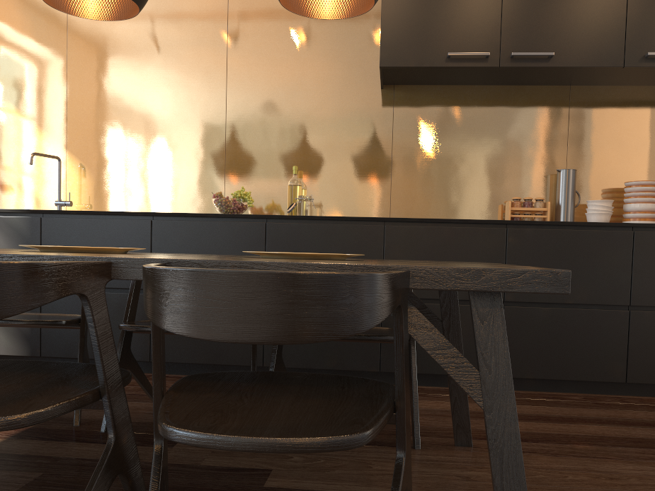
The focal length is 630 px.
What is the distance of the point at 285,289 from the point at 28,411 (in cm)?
56

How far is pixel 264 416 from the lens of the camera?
1.14 m

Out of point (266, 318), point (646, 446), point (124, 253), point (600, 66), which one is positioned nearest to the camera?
point (266, 318)

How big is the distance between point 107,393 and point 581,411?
229cm

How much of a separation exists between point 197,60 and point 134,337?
185cm

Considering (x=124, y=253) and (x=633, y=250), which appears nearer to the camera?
(x=124, y=253)

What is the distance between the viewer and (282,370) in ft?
7.95

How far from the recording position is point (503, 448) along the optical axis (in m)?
1.23

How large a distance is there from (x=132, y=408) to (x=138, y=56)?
246 cm

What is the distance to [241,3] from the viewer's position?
4.10 m

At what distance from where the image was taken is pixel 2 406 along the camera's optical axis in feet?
3.85

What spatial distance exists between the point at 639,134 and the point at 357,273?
137 inches

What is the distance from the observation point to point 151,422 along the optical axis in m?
2.48

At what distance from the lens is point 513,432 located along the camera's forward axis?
1235 millimetres

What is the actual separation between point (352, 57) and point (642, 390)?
256cm

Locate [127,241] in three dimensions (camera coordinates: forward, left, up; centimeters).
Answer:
(343, 109, 2)

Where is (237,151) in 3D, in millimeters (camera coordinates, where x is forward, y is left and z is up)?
(4087, 579, 602)

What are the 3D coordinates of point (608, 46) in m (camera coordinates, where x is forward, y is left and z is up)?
(3.40, -1.50, 1.06)

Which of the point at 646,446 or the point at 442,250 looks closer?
the point at 646,446

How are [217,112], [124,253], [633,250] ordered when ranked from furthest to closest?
[217,112], [633,250], [124,253]

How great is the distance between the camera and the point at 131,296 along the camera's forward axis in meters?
2.48

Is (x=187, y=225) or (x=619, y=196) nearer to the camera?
(x=187, y=225)

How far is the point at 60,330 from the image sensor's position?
11.4 ft
